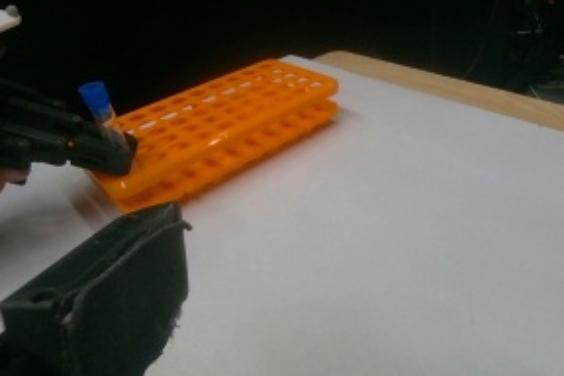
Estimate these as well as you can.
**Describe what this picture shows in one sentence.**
An orange plastic rack with rows of holes sits on a white surface, with a clear tube with a blue cap at one end of it and dark gripper fingers at the left.

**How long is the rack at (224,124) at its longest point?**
Maybe 24.0 cm.

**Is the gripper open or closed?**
It looks open.

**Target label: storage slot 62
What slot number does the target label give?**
The target label gives slot number 62.

